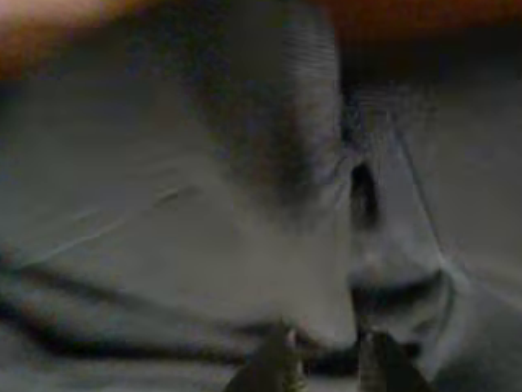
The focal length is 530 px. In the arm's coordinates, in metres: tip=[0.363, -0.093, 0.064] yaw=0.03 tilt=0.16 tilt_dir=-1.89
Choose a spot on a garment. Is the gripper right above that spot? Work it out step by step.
Garment: at (139, 198)
Where the gripper would land: (340, 208)
Gap right in the picture: about -0.049 m
Gap up in the picture: about 0.001 m
Picture right, in the arm's axes = (cos(yaw), sin(yaw)) = (cos(0.03), sin(0.03)) = (1.000, 0.030)
Picture up, in the arm's axes = (-sin(yaw), cos(yaw)) = (-0.030, 1.000)
Move = gap right * picture right + gap up * picture up = -0.049 * (1.000, 0.030) + 0.001 * (-0.030, 1.000) = (-0.049, 0.000) m
Goal = tip + move = (0.363, -0.093) + (-0.049, 0.000) = (0.314, -0.093) m
Length of the move = sqrt((-0.049)^2 + 0.000^2) = 0.049 m
Lined up (within 0.02 m)? 0.049 >= 0.02, so no
